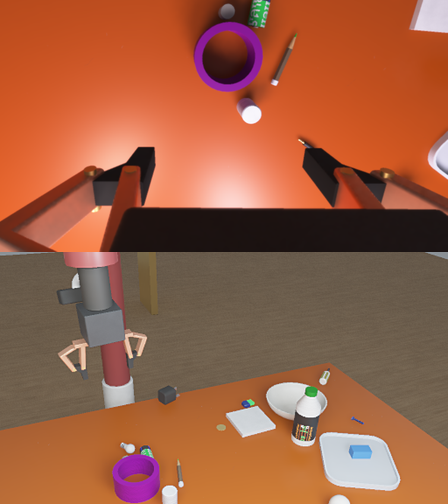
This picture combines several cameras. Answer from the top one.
Q1. Looking down the gripper's axis, how far ahead of the tips is the plug (millimetres)? A rough figure will do. Don't use digits.
A1. three hundred four millimetres

Q2. Distance from the end of the fingers to the roll of tape, please. In millimetres, please. A rough figure will do. Don't use digits.
A2. two hundred ninety-one millimetres

Q3. aim check on the cap near (226, 11), tolerance 50 millimetres
Write 1 for yes and 0 for no.
A3. 0

Q4. For alignment with the battery, how should the TCP move across and up or down in its own frame (millimetres)? A rough figure will do. Don't use digits.
A4. seventy-six millimetres right; eighty-one millimetres up

Q5. Fingertips to the pencil: how far (millimetres)? A rough figure will do. Don't use digits.
A5. three hundred twenty-seven millimetres

Q6. Does the TCP fall short of the battery after 100 millimetres along its heading? Write 1 for yes and 0 for no.
A6. 1

